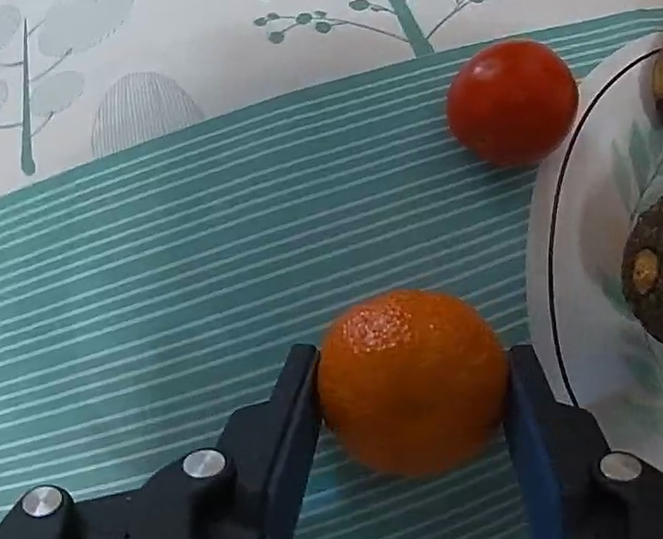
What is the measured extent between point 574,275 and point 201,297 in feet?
0.327

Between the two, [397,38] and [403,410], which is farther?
[397,38]

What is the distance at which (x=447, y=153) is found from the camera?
0.150 metres

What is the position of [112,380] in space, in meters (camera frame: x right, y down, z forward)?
(-0.058, 0.030, 0.137)

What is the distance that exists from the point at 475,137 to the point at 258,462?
0.093m

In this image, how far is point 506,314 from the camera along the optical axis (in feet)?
0.453

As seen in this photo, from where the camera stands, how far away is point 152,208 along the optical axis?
0.148 m

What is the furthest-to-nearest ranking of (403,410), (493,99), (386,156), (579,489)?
(386,156), (493,99), (403,410), (579,489)

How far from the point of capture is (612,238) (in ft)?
0.466

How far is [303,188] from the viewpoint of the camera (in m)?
0.148

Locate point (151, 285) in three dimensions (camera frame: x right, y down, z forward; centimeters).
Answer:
(-4.8, 0.5, 14.3)

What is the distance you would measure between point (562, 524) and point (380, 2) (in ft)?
0.515

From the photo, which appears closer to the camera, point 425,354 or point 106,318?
point 425,354

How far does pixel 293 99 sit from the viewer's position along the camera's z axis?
0.155 m

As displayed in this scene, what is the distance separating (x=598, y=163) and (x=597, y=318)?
4.7cm

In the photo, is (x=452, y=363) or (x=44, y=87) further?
(x=44, y=87)

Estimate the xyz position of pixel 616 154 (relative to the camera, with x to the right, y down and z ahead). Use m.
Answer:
(0.086, -0.034, 0.148)

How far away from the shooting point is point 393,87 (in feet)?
0.511

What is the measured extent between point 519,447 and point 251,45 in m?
0.136

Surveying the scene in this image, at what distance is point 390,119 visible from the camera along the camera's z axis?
15.3 cm

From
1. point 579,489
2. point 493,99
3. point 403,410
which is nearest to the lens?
point 579,489

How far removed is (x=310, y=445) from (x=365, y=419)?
12 millimetres

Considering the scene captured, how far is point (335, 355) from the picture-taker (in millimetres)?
108
